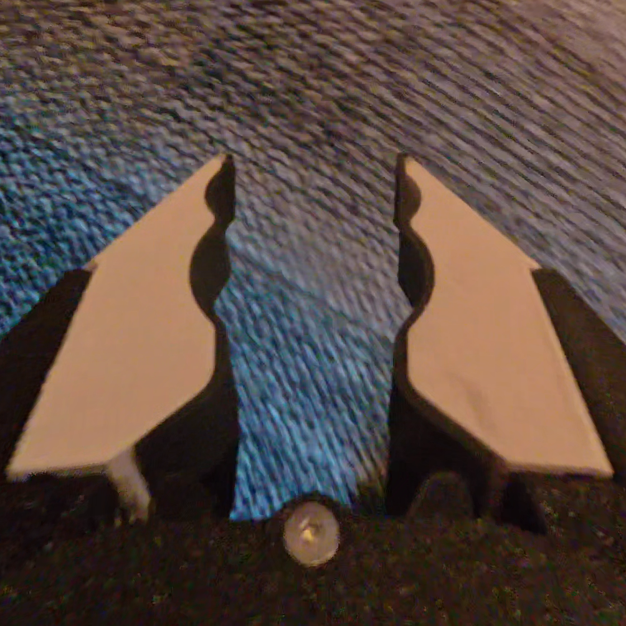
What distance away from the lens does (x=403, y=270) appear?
4.60 inches

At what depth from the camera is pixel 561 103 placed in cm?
27.7

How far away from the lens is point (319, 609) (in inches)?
2.13

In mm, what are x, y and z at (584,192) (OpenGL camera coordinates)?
(166, 78, -290)

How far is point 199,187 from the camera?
0.12 meters

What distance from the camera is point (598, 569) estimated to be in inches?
2.27

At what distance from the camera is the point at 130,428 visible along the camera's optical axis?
7.1cm

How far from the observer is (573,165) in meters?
0.29

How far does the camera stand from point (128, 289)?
0.299 ft

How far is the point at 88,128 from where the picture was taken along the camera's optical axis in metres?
0.26
